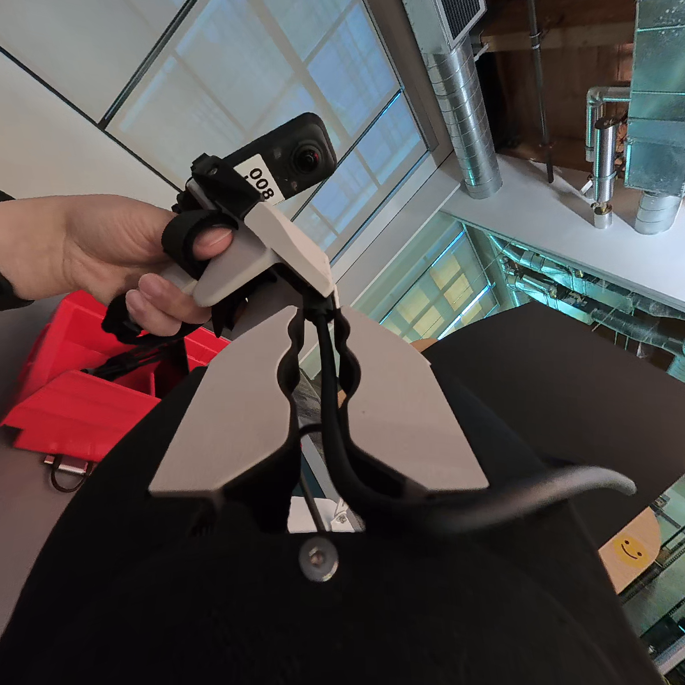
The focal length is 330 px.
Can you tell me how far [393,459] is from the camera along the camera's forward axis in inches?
2.82

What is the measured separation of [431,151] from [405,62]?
884mm

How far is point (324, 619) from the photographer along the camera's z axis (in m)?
0.05

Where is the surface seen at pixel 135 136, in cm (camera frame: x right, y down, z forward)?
(-146.8, -146.0, 218.3)

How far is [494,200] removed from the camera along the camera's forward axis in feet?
10.80

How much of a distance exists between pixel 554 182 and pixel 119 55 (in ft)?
11.44

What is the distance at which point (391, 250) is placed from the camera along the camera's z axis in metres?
3.59

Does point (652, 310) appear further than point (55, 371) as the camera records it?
Yes

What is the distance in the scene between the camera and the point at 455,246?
474.9cm

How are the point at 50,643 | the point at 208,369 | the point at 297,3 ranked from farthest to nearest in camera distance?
the point at 297,3, the point at 208,369, the point at 50,643

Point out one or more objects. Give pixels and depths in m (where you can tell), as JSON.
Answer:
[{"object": "black usb-c cable", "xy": [328, 360]}, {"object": "red bin", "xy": [70, 403], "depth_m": 0.272}, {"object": "small silver connector", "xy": [68, 469], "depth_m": 0.295}]

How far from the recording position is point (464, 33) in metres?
2.08

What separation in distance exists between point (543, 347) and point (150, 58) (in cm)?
285.1

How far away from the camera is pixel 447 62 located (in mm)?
2312

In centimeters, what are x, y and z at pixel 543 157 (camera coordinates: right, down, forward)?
(187.6, -175.6, 316.8)

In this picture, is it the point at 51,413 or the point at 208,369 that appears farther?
the point at 51,413

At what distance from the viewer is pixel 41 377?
289mm

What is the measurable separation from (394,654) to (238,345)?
0.08m
